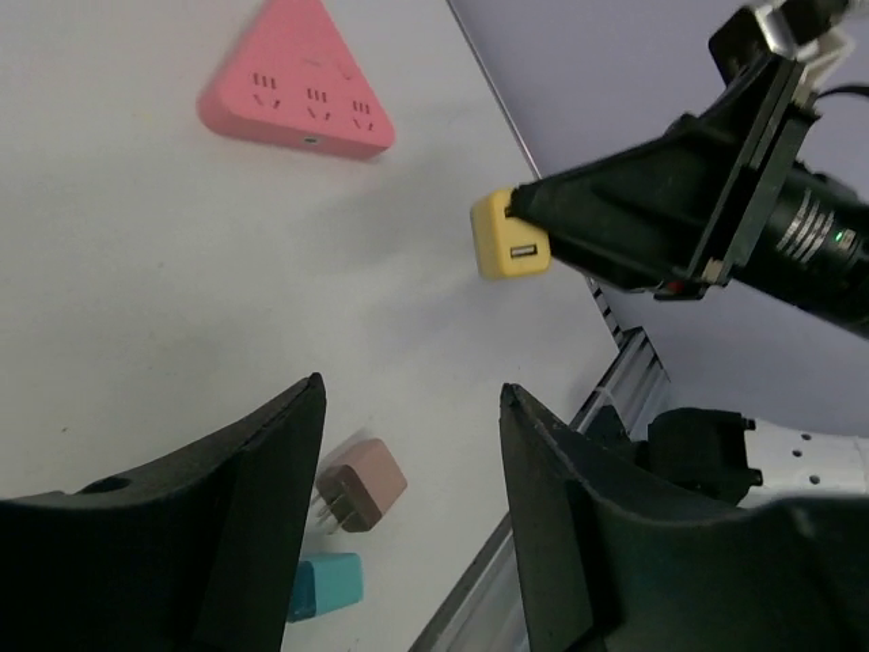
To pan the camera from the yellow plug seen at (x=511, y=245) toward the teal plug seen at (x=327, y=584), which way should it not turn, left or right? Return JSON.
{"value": "right"}
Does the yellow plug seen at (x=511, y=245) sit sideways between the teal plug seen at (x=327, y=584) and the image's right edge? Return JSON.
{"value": "yes"}
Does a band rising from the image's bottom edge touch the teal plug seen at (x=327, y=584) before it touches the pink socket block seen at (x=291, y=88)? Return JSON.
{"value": "yes"}
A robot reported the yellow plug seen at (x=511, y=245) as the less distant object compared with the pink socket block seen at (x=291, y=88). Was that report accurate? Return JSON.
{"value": "yes"}
